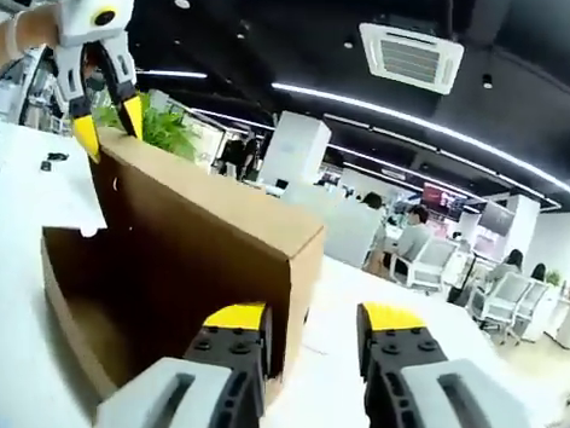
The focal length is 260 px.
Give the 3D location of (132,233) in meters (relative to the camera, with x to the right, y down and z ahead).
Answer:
(-0.208, 0.031, 0.301)

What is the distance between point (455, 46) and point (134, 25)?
458.5cm

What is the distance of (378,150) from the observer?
15.671 feet

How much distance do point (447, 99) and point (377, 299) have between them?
10.206 feet

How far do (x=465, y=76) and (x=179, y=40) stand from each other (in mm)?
4209

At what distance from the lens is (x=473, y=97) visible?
2196 millimetres

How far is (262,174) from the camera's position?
551.8cm

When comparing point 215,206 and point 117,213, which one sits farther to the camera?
point 117,213

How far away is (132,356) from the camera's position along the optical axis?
8.58 inches

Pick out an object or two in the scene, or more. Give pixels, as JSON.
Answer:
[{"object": "brown cardboard shoe box", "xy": [178, 244]}]

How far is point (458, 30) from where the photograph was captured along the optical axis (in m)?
1.403

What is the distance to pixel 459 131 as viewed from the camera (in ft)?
10.275

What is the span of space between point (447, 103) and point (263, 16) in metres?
2.589

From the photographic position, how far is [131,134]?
0.731 feet

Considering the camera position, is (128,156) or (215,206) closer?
(215,206)

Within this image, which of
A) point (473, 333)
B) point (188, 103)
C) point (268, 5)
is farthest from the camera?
point (188, 103)

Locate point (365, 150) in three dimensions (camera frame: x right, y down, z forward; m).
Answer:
(1.618, -1.269, 4.843)

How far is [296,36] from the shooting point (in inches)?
99.07
